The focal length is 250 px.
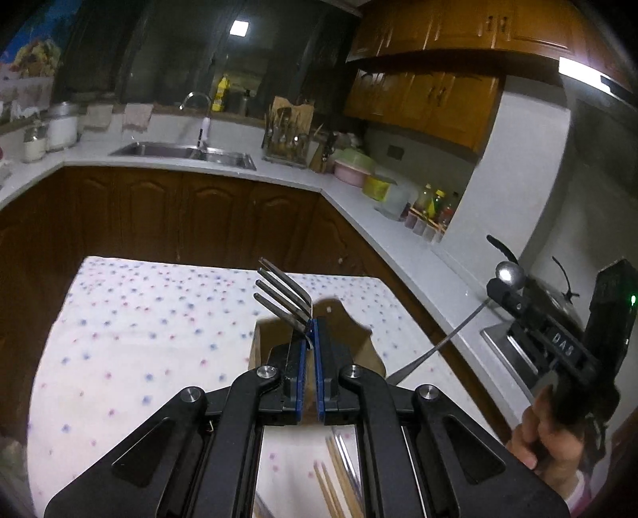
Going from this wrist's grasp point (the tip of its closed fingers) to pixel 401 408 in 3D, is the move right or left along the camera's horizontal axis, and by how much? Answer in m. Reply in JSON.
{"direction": "right", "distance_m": 0.031}

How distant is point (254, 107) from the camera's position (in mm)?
1450

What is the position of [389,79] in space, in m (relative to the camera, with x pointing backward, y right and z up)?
(-1.111, 0.495, 1.095)

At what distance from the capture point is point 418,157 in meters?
1.31

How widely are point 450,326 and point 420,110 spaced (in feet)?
3.28

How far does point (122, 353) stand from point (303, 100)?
6.032 feet

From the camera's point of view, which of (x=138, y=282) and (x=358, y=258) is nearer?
(x=138, y=282)

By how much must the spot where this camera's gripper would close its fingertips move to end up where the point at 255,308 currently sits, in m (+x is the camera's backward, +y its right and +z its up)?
(-0.325, -0.098, -0.053)

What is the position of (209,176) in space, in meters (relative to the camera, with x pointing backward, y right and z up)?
(-1.030, -0.451, 0.397)

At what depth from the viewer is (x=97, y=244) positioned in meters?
0.97

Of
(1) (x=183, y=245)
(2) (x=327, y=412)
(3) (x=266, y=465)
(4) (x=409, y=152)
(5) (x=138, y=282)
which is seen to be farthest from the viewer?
(4) (x=409, y=152)

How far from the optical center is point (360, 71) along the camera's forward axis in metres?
1.39

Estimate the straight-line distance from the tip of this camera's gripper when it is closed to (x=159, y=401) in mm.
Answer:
268

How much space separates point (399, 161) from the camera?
145.5 cm

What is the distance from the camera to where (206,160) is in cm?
114.6

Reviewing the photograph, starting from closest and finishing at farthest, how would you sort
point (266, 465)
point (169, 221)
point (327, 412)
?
point (327, 412), point (266, 465), point (169, 221)

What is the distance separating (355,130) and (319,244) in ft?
3.82

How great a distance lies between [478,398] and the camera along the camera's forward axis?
1.253ft

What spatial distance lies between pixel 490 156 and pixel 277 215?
1.04m

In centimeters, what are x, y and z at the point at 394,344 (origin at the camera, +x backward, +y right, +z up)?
(-47.8, 18.5, -17.5)

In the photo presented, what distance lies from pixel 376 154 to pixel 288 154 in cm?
69.0

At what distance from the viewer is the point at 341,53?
1382mm

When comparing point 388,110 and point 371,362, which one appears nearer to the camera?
point 371,362

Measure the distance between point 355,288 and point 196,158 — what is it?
1081 mm

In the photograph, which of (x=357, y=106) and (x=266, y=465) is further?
(x=357, y=106)

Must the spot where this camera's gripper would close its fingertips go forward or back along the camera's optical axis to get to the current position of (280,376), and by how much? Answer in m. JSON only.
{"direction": "back", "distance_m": 0.050}

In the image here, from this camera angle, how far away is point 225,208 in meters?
1.15
